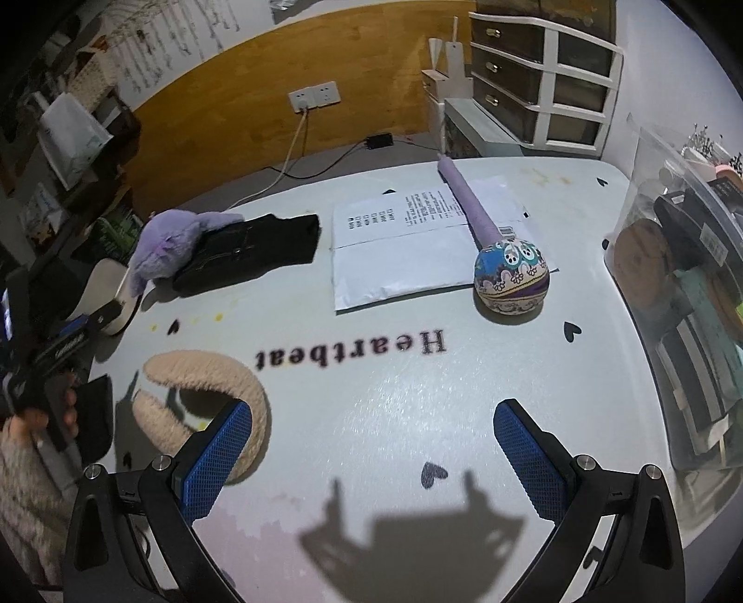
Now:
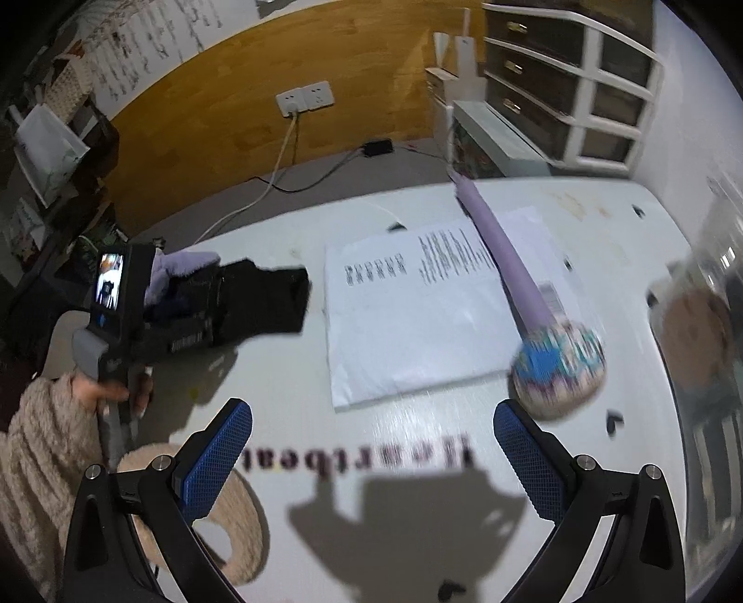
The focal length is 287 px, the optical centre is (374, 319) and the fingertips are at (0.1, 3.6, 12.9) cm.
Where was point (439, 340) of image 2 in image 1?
[418, 262]
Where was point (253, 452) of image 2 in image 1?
[266, 354]
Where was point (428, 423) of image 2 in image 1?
[409, 320]
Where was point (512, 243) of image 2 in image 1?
[478, 198]
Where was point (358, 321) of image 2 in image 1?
[357, 252]
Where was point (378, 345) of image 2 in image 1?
[371, 266]
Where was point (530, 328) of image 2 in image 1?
[485, 246]
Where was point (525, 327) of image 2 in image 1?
[482, 246]
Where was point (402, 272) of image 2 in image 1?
[392, 219]
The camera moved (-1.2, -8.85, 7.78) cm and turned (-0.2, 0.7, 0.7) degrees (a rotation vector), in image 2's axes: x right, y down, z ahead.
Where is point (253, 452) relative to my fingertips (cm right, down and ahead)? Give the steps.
Match in image 1: (266, 354)
Lens distortion: too large to triangulate
Depth by eye ~ 23.9 cm
Right of the camera ~ -11.8 cm
Down from the camera ~ 12.9 cm
Offset = (right, down, depth) - fingertips = (-11.8, 12.9, 23.9) - (0.1, 3.6, 12.9) = (-11.9, 9.3, 11.0) cm
Is that point where the fingertips would close? no
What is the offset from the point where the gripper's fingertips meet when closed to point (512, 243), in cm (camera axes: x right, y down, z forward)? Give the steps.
Match in image 1: (478, 198)
Lens distortion: too large to triangulate
Depth by eye ~ 29.1 cm
Right of the camera ~ 15.7 cm
Down from the camera ~ -8.7 cm
Offset = (right, down, depth) - fingertips = (15.7, -8.7, 29.1) - (0.1, 3.6, 12.9) = (15.6, -12.3, 16.2) cm
Is that point where the fingertips would close? no
